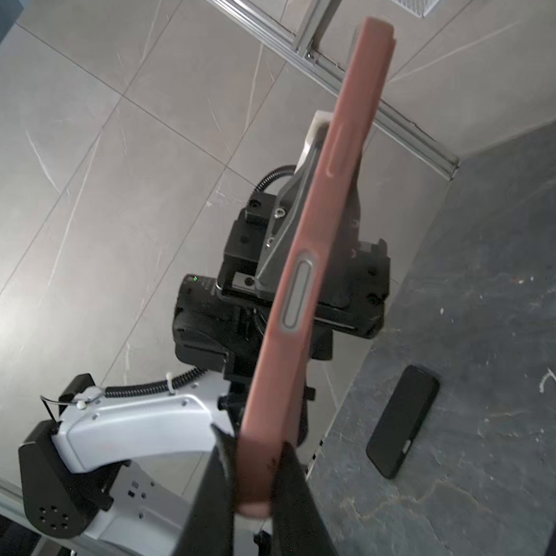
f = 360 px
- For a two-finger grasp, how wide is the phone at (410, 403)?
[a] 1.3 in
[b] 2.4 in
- [b]
